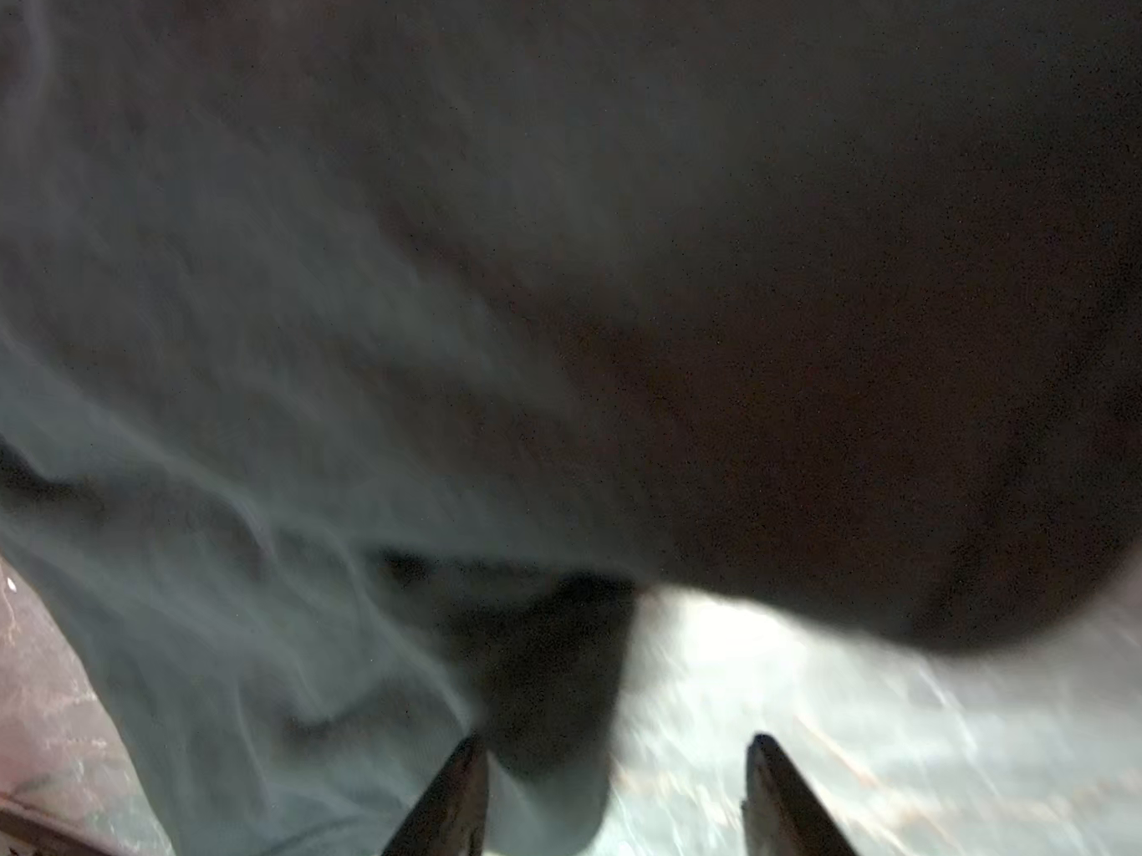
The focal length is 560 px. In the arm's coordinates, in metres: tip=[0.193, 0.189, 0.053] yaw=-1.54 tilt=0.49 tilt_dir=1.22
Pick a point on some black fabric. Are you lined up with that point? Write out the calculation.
Black fabric: at (404, 308)
Spot straight below the gripper: (683, 636)
Gap right in the image ≈ -0.040 m
Gap up in the image ≈ 0.070 m
Image right, in the arm's axes = (cos(yaw), sin(yaw)) = (cos(-1.54), sin(-1.54)) = (0.031, -1.000)
Image up, in the arm's axes = (-sin(yaw), cos(yaw)) = (1.000, 0.031)
Move = gap right × image right + gap up × image up = -0.040 × (0.031, -1.000) + 0.070 × (1.000, 0.031) = (0.069, 0.042) m
Target = tip + move = (0.193, 0.189) + (0.069, 0.042) = (0.262, 0.231) m
Length of the move = √(0.069² + 0.042²) = 0.081 m
Lined up (within 0.02 m)? 0.081 ≥ 0.02, so no
